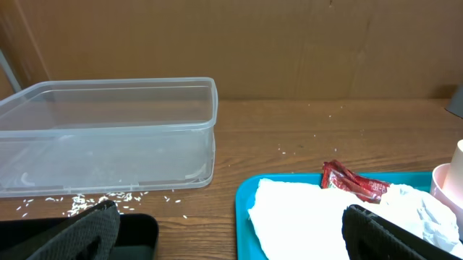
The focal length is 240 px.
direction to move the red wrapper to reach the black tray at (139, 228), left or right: left
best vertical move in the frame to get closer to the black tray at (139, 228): down
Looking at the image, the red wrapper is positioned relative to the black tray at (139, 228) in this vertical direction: up.
